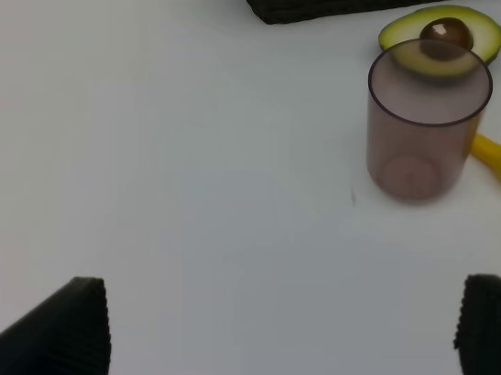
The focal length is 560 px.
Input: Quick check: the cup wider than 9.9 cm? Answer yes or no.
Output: No
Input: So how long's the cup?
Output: Probably 10.4 cm.
